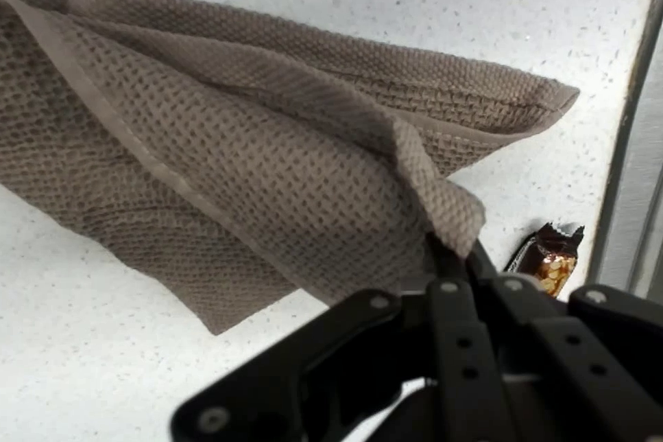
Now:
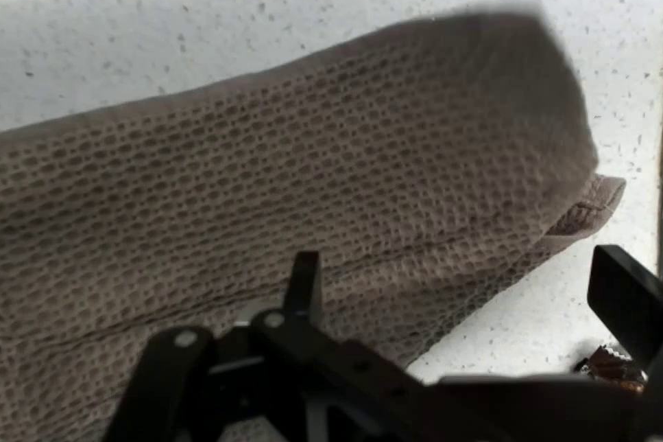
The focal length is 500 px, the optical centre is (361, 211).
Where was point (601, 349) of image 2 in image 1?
[548, 225]
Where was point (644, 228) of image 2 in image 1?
[605, 132]
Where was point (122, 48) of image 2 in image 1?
out of view
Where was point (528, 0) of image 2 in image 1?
out of view
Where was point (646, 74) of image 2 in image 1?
out of view
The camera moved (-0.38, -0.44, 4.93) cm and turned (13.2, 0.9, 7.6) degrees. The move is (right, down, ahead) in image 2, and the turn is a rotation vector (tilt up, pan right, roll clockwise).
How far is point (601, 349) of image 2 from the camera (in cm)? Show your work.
Match in image 1: (548, 225)
Lens distortion: small
Without the rotation = (548, 225) rotated by (-13.2, -0.9, -7.6) degrees = (552, 317)
Shift in x = 552 - 601 = -49 px
Pixels from centre = 552 - 361 = 191 px
Depth = (focal length * move right - pixels from centre * move ahead) / shift = (500 * (-0.38) - 191 * 4.93) / (-49) = (-190 - 941.63) / (-49) = -1131.63 / (-49) = 23.1 cm
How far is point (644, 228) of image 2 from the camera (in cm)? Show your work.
Match in image 1: (605, 132)
Lens distortion: small
Without the rotation = (605, 132) rotated by (-13.2, -0.9, -7.6) degrees = (587, 217)
Shift in x = 587 - 644 = -57 px
Pixels from centre = 587 - 361 = 226 px
Depth = (focal length * move right - pixels from centre * move ahead) / shift = (500 * (-0.38) - 226 * 4.93) / (-57) = (-190 - 1114.18) / (-57) = -1304.18 / (-57) = 22.9 cm
